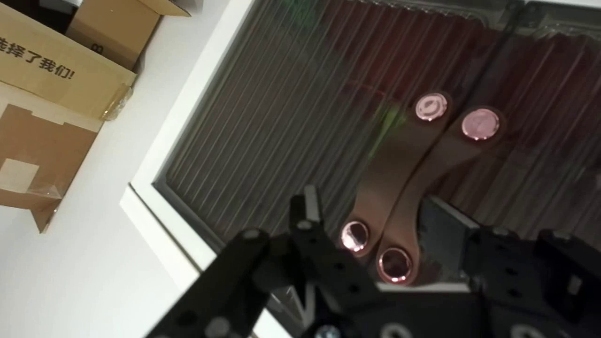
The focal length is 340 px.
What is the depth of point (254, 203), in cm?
22.3
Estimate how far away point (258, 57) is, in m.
0.260
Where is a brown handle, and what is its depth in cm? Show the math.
Position in the image: (405, 146)
Edges: (373, 158), (407, 179)
Size in pixels = sqrt((407 - 373)^2 + (179 - 158)^2) = 40 px
Real size: about 2.0 cm
Distance from the camera = focal length * real size / size in pixels = 340 * 2.0 / 40 = 17.0 cm
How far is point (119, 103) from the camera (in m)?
0.915
